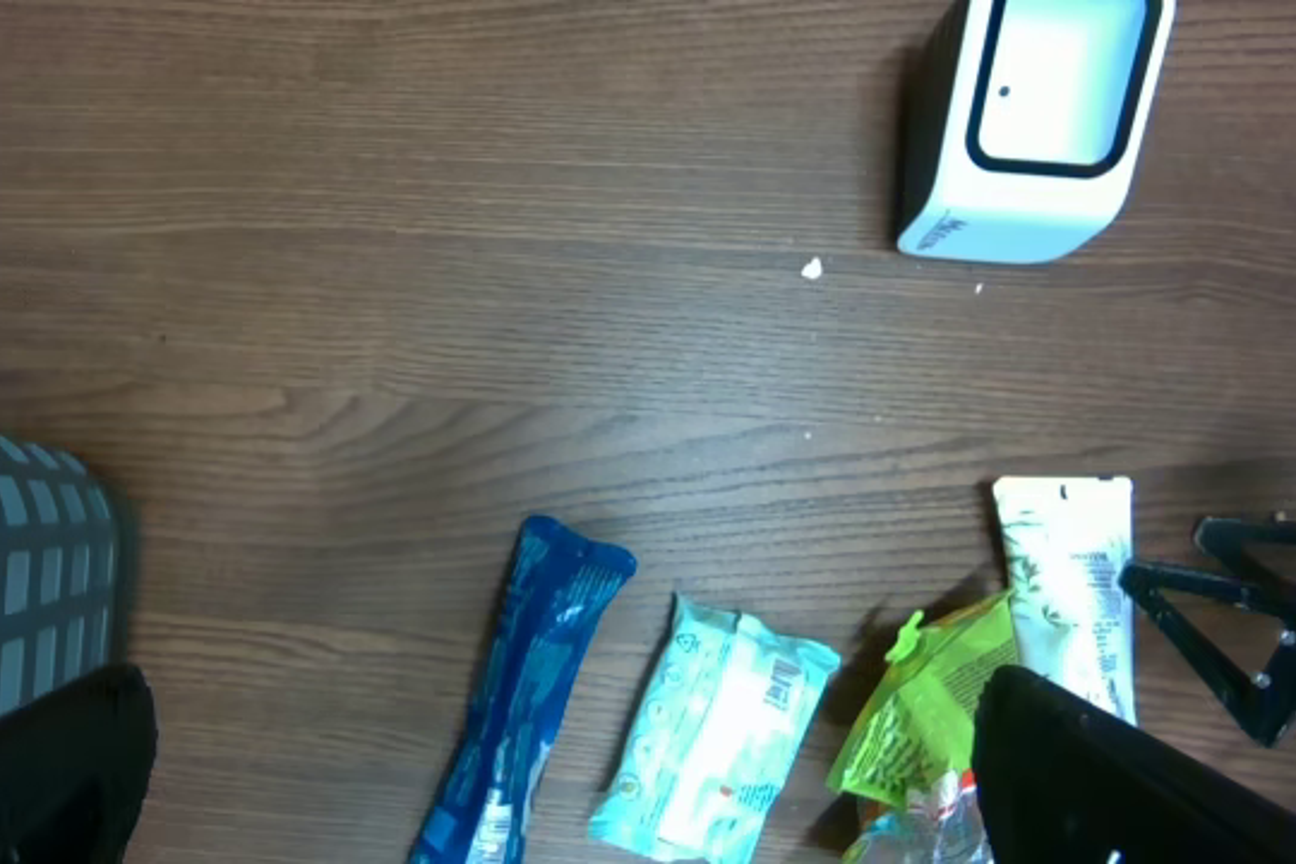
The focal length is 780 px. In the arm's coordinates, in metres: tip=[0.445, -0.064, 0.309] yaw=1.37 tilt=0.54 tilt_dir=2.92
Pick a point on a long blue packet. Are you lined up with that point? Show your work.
Long blue packet: at (574, 572)
Going straight down, the gripper lands at: (542, 554)
Gap right in the picture: about 0.016 m
Gap up in the picture: about -0.007 m
Picture right, in the arm's axes = (cos(yaw), sin(yaw)) = (cos(1.37), sin(1.37)) = (0.199, 0.980)
Picture up, in the arm's axes = (-sin(yaw), cos(yaw)) = (-0.980, 0.199)
Move = gap right * picture right + gap up * picture up = 0.016 * (0.199, 0.980) + (-0.007) * (-0.980, 0.199) = (0.010, 0.014) m
Target = tip + move = (0.445, -0.064) + (0.010, 0.014) = (0.455, -0.050) m
Length of the move = sqrt(0.010^2 + 0.014^2) = 0.017 m
Lined up (within 0.02 m)? 0.017 < 0.02, so yes
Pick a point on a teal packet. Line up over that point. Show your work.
Teal packet: at (738, 680)
Going straight down, the gripper lands at: (542, 554)
Gap right in the picture: about 0.095 m
Gap up in the picture: about -0.058 m
Picture right, in the arm's axes = (cos(yaw), sin(yaw)) = (cos(1.37), sin(1.37)) = (0.199, 0.980)
Picture up, in the arm's axes = (-sin(yaw), cos(yaw)) = (-0.980, 0.199)
Move = gap right * picture right + gap up * picture up = 0.095 * (0.199, 0.980) + (-0.058) * (-0.980, 0.199) = (0.076, 0.082) m
Target = tip + move = (0.445, -0.064) + (0.076, 0.082) = (0.521, 0.018) m
Length of the move = sqrt(0.076^2 + 0.082^2) = 0.112 m
Already lined up (within 0.02 m)? 0.112 >= 0.02, so no
